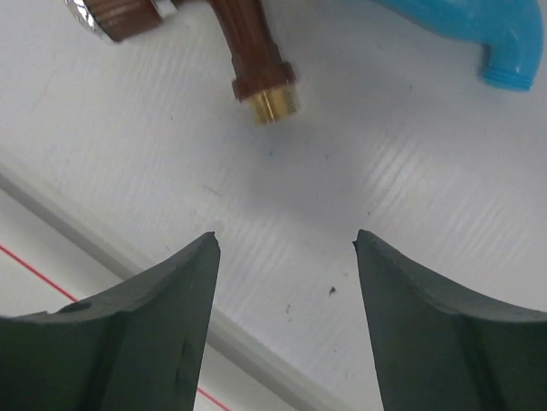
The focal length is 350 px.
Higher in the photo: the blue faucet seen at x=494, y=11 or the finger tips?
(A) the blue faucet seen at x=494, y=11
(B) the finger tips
(A)
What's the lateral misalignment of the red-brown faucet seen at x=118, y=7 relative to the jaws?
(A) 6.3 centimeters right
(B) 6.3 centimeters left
(B)
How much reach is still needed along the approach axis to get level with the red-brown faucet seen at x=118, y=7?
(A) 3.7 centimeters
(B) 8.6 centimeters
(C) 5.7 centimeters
(C)
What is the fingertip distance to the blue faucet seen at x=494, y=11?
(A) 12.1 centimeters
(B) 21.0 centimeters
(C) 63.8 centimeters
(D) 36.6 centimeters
(A)
